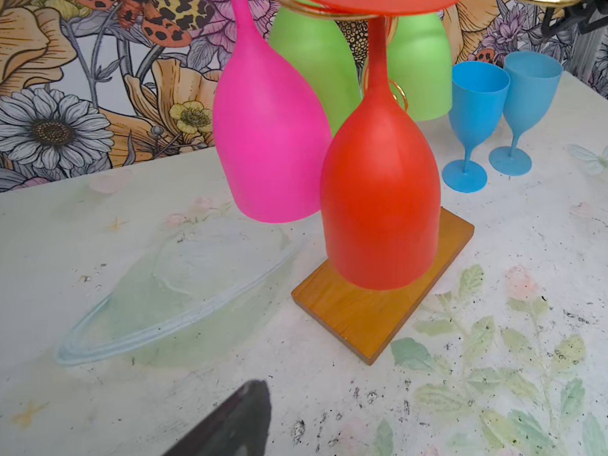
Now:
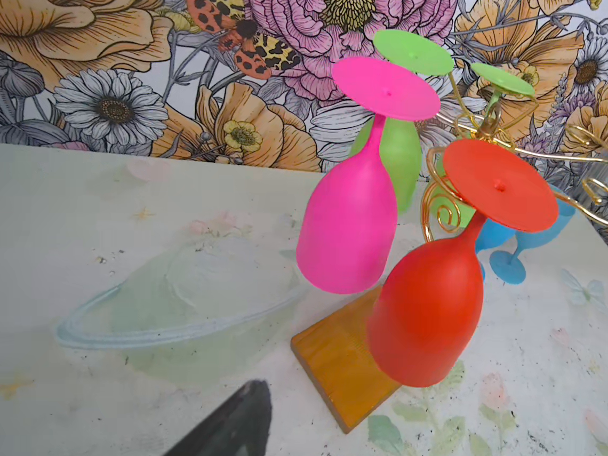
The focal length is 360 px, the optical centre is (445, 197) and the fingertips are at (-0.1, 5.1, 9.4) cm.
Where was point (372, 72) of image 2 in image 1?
out of view
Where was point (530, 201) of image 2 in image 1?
out of view
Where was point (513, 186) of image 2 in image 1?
out of view
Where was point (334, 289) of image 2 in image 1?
[284, 217]
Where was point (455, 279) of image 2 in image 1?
[384, 145]
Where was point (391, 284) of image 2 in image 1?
[324, 182]
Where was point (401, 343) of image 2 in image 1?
[358, 245]
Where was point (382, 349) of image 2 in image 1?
[342, 257]
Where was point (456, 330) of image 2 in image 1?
[409, 206]
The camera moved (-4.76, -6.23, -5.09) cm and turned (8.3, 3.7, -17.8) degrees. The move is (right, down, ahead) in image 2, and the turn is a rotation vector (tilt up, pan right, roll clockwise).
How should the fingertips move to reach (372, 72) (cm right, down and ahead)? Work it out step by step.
In image 1: out of view, so can't triangulate
Depth by eye ≈ 25.4 cm
Right of the camera ≈ -5.1 cm
Down from the camera ≈ -8.2 cm
Offset = (right, down, depth) - fingertips = (-5.1, -8.2, 25.4) - (-0.1, 5.1, 9.4) = (-5.0, -13.3, 16.0) cm
If I closed now, would that point be between the fingertips? no
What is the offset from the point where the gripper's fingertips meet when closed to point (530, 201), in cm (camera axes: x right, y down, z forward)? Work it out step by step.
In image 1: out of view, so can't triangulate
Depth by eye ≈ 21.2 cm
Right of the camera = (x - centre x) × depth / focal length = (530 - 445) × 21.2 / 360 = 5.0 cm
Down from the camera = (y - centre y) × depth / focal length = (201 - 197) × 21.2 / 360 = 0.2 cm
Offset = (right, down, depth) - fingertips = (5.0, 0.2, 21.2) - (-0.1, 5.1, 9.4) = (5.1, -4.9, 11.8) cm
If I closed now, would that point be between the fingertips? no
